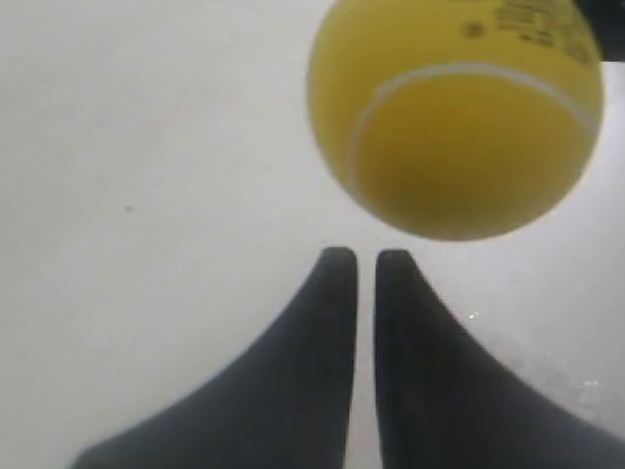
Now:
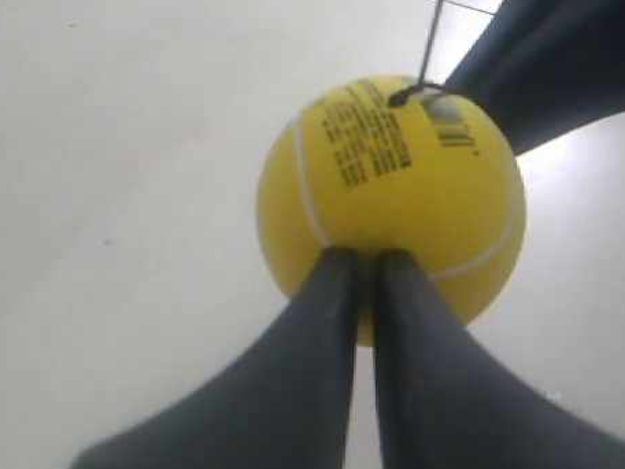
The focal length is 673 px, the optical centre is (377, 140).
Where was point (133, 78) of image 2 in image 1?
[151, 41]
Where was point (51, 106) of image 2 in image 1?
[66, 66]
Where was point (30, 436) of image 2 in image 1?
[49, 411]
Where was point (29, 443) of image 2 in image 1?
[48, 418]
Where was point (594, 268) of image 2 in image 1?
out of view
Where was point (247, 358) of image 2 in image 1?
on the gripper
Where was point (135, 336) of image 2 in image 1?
[157, 309]
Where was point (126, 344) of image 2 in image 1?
[148, 317]
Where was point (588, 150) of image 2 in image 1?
[619, 130]
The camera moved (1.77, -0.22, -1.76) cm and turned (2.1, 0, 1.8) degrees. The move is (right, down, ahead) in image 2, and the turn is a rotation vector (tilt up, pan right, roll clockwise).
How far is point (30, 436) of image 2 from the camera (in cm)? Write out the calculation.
In image 1: (49, 411)
Lens distortion: small
Corrected for the turn = (49, 411) rotated by (-2.1, 0, -1.8) degrees = (53, 451)
Parallax in x = 53 - 30 = 23 px
Pixels from centre = 53 - 377 = -324 px
Depth = (focal length * move right - pixels from centre * move ahead) / parallax = (673 * 1.77 - (-324) * (-1.76)) / 23 = (1191.21 - 570.24) / 23 = 620.97 / 23 = 27.0 cm
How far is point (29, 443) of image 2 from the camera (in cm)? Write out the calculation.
In image 1: (48, 418)
Lens distortion: small
Corrected for the turn = (48, 418) rotated by (-2.1, 0, -1.8) degrees = (52, 458)
Parallax in x = 52 - 29 = 23 px
Pixels from centre = 52 - 377 = -325 px
Depth = (focal length * move right - pixels from centre * move ahead) / parallax = (673 * 1.77 - (-325) * (-1.76)) / 23 = (1191.21 - 572) / 23 = 619.21 / 23 = 26.9 cm
